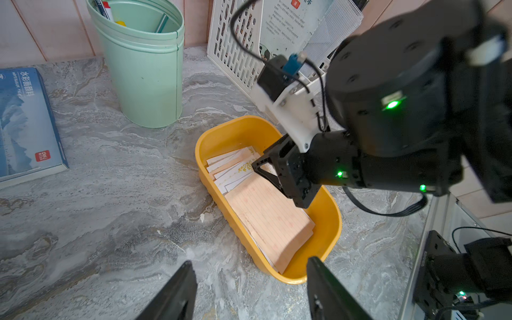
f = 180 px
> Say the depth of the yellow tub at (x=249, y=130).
I'd estimate 13 in.
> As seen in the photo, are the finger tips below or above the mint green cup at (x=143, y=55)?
The finger tips appear below the mint green cup at (x=143, y=55) in the photo.
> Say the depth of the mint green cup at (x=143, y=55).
I'd estimate 9 in.
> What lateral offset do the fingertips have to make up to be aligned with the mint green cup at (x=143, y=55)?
My estimate is 5 in left.
